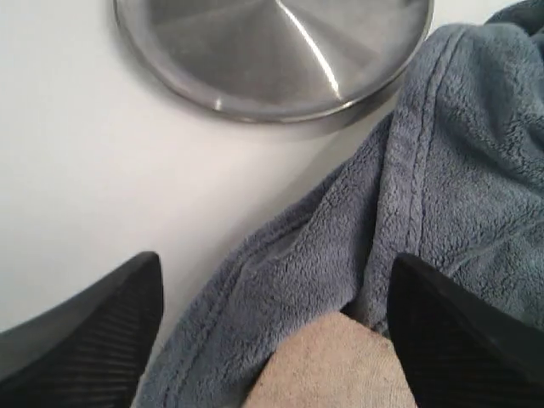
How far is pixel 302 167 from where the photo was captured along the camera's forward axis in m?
0.306

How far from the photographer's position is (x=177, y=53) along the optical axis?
0.340 m

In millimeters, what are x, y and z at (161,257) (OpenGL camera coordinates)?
(-74, -48, -285)

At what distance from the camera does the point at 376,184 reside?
9.49 inches

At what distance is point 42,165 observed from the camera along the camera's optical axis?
1.012ft

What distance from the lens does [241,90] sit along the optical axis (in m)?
0.325

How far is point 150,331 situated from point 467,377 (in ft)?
0.246

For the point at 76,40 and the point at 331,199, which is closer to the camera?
the point at 331,199

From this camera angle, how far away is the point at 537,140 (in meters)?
0.223

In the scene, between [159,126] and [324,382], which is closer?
[324,382]

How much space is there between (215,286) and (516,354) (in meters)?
0.172

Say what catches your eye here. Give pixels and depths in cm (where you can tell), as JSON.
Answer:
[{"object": "cube", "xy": [332, 368]}, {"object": "towel", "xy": [425, 186], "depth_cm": 23.3}]

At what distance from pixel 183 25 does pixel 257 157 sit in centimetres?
13.2

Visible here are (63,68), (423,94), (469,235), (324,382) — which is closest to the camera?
(324,382)

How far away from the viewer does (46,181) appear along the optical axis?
0.304 meters

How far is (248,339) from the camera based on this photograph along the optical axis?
7.49 inches

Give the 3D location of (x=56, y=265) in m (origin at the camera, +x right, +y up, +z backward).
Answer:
(-0.144, -0.053, -0.283)
